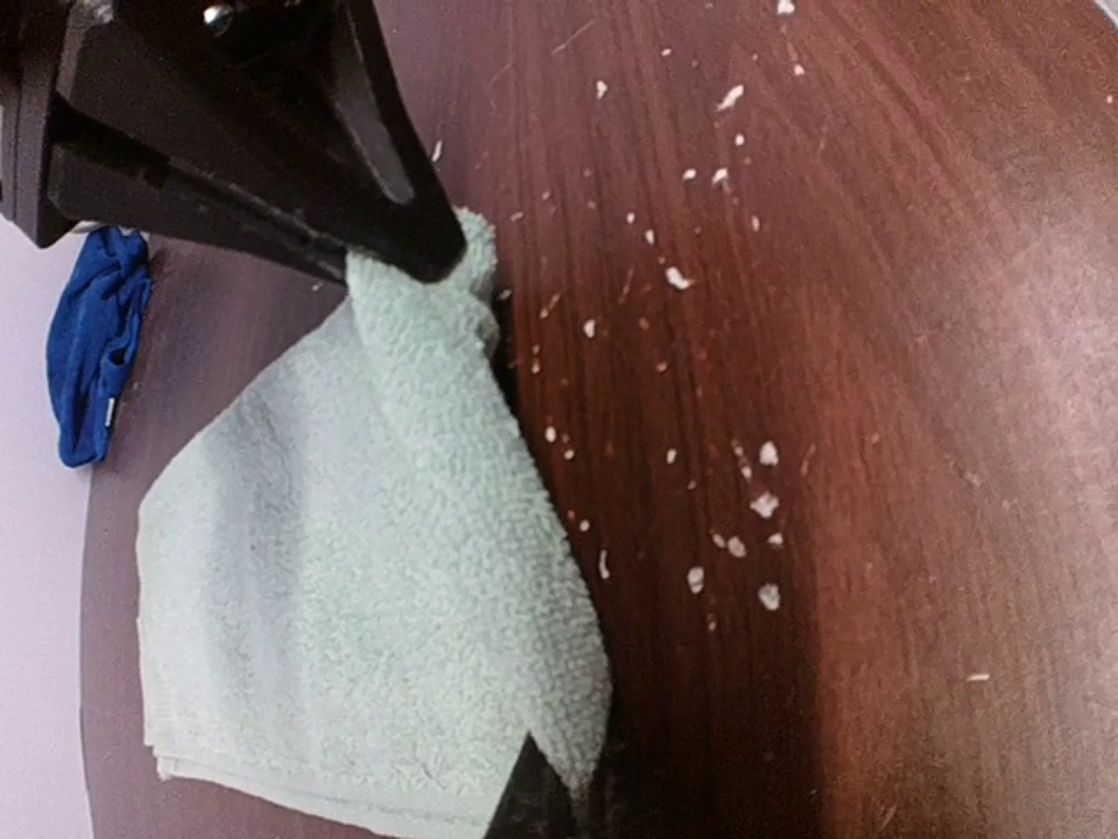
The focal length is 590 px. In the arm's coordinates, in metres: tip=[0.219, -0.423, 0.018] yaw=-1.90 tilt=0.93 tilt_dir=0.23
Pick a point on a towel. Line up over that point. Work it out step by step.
Towel: at (367, 612)
Where the gripper would land: (600, 736)
Error right in the picture ≈ -0.058 m
Error up in the picture ≈ 0.022 m
Picture right, in the arm's axes = (cos(yaw), sin(yaw)) = (cos(-1.90), sin(-1.90)) = (-0.323, -0.946)
Picture up, in the arm's axes = (-sin(yaw), cos(yaw)) = (0.946, -0.323)
Move = error right · picture right + error up · picture up = -0.058 · (-0.323, -0.946) + 0.022 · (0.946, -0.323) = (0.040, 0.048) m
Goal = tip + move = (0.219, -0.423) + (0.040, 0.048) = (0.259, -0.375) m
Distance to move = √(0.040² + 0.048²) = 0.062 m
Lined up before moving (within 0.02 m)? 0.062 ≥ 0.02, so no
